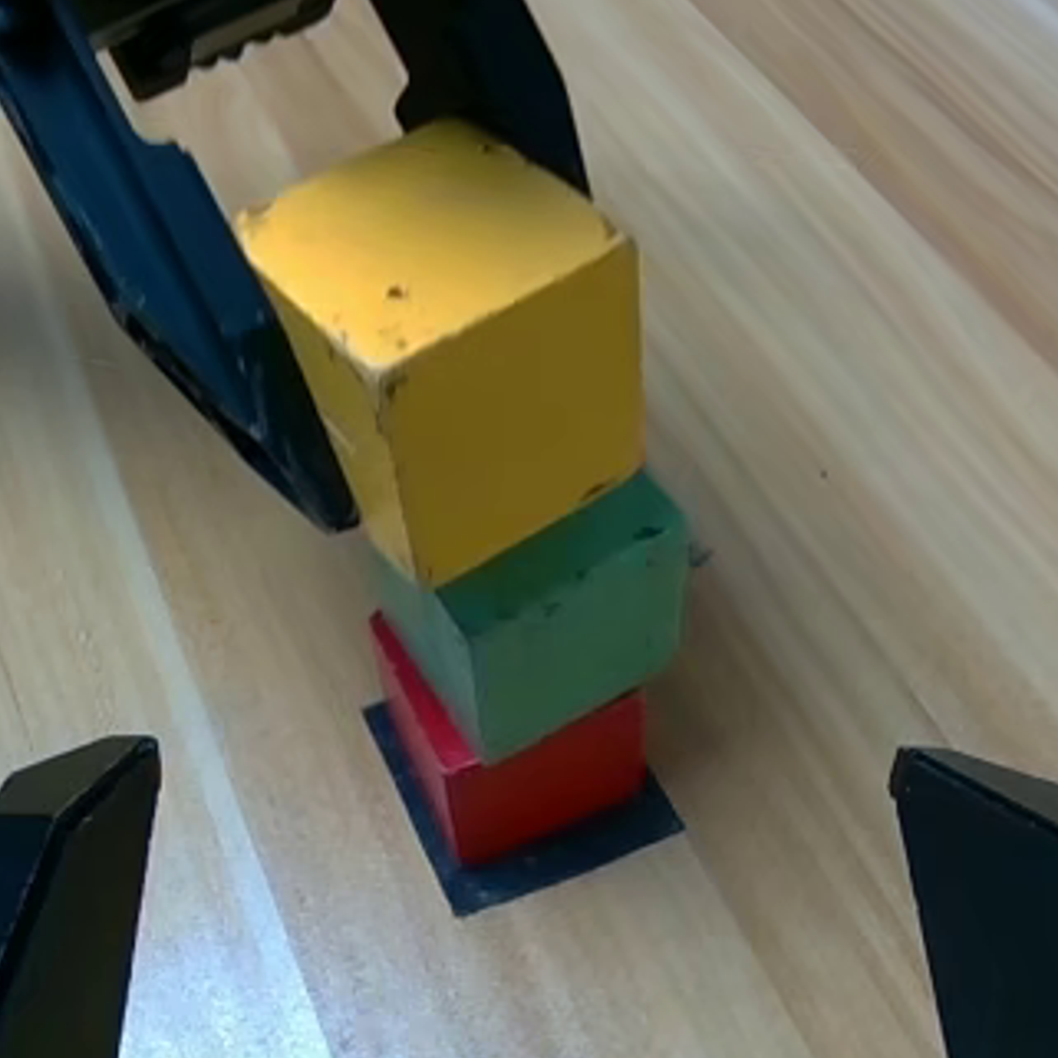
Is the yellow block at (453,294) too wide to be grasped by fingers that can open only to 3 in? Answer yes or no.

no

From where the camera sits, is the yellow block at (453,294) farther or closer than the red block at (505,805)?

closer

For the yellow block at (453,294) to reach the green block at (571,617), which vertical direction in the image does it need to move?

down

